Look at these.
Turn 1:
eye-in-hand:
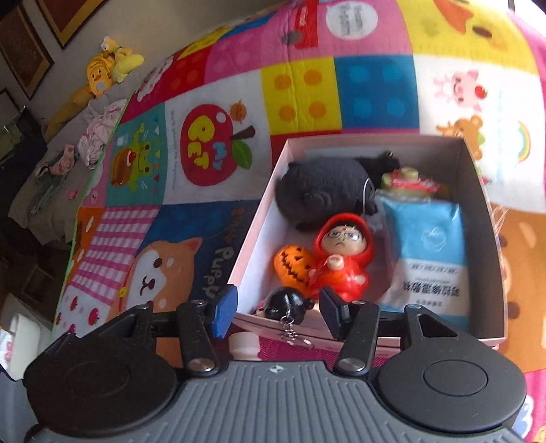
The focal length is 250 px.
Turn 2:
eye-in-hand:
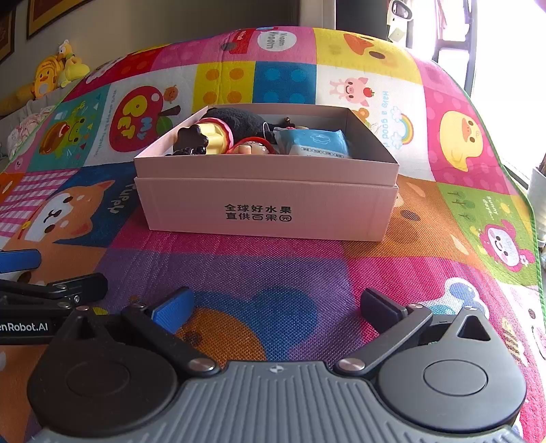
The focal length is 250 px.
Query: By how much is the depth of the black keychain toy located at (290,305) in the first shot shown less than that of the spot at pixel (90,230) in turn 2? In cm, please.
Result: 4.3 centimeters
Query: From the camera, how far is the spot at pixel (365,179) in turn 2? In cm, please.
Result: 16.5 centimeters
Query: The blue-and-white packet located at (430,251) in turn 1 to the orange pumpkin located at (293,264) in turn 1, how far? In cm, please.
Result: 11.4 centimeters
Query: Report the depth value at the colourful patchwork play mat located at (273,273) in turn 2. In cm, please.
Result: 17.3 centimeters
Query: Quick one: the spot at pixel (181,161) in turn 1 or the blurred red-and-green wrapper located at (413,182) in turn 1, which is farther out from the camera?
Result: the spot at pixel (181,161) in turn 1
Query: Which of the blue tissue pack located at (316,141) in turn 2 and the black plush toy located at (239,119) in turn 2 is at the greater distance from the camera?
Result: the black plush toy
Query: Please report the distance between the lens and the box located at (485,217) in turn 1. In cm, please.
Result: 14.8 centimeters
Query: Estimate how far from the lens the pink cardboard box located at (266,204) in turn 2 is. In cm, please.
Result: 18.1 centimeters
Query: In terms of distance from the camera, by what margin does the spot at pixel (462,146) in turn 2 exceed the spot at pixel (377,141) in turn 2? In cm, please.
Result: 16.4 centimeters
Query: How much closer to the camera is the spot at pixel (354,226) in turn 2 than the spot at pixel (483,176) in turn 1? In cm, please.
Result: 5.0 centimeters
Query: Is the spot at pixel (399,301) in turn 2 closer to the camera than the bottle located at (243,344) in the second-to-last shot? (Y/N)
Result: Y
